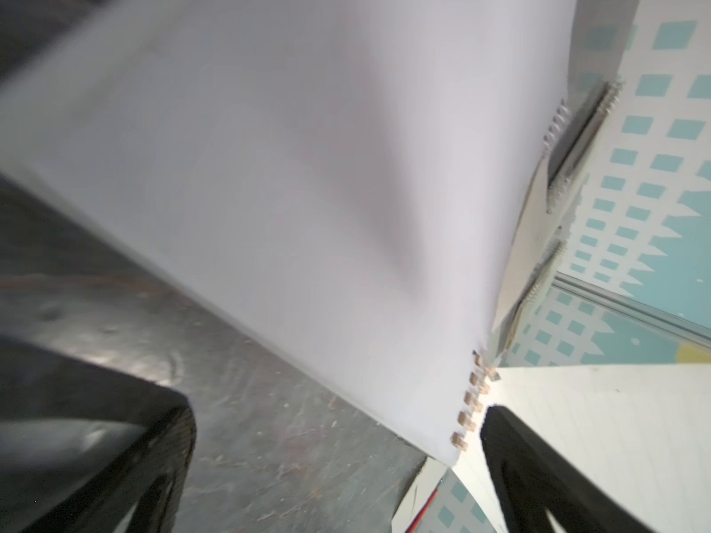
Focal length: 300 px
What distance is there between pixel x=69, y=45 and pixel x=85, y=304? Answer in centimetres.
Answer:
4.7
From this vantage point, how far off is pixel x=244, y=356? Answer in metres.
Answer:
0.103
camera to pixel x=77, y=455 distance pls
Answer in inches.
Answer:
2.8
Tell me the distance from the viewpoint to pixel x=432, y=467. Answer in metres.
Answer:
0.490
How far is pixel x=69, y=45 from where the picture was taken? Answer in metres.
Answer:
0.045
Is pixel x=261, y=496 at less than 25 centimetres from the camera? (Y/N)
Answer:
Y
